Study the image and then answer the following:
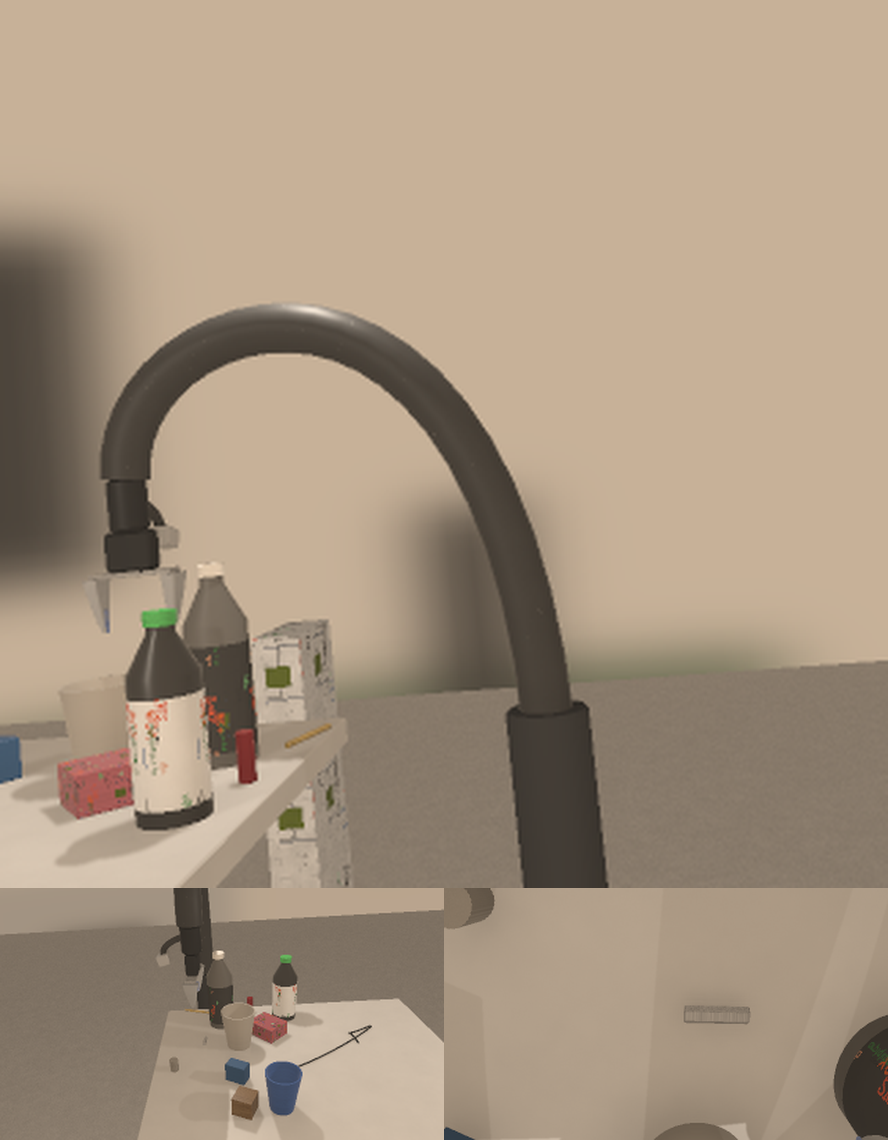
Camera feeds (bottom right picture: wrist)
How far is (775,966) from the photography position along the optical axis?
0.231 metres

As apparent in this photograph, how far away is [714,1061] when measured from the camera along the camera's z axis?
24.4 centimetres

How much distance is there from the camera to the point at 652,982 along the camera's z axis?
23.3 cm

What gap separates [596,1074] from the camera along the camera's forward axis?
24.7cm

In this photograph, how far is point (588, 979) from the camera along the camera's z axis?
0.763ft

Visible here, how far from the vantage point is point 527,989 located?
234mm

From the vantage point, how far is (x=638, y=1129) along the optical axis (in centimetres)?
25.5

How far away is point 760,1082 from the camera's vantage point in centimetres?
24.7
